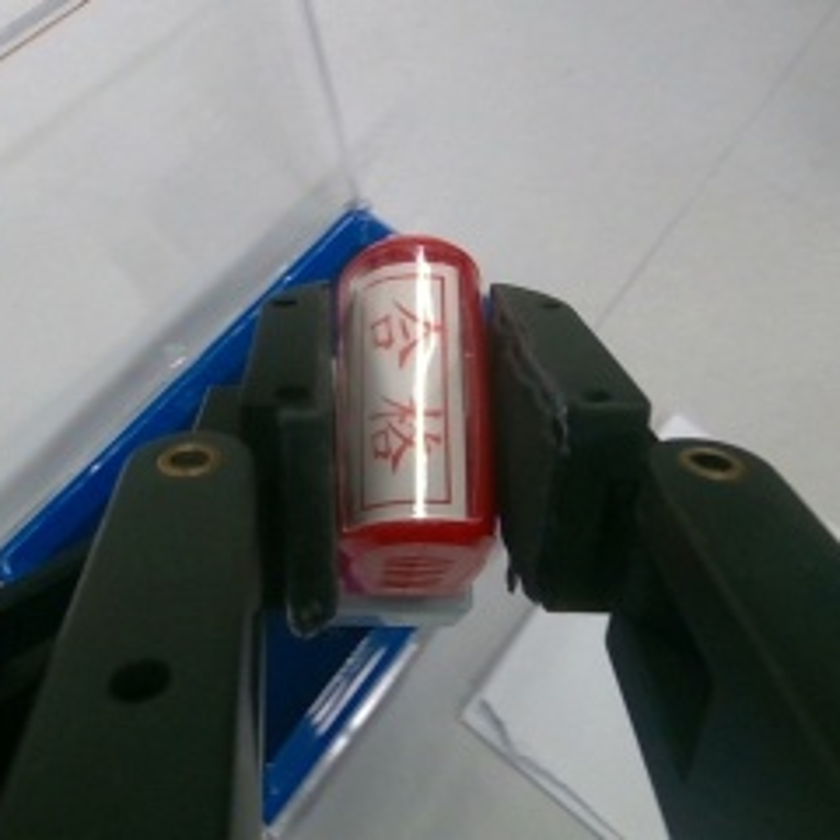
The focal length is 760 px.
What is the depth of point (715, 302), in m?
0.231
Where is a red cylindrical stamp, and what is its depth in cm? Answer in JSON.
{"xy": [414, 495], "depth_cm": 9.7}
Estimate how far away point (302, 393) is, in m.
0.088
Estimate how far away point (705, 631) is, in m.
0.065
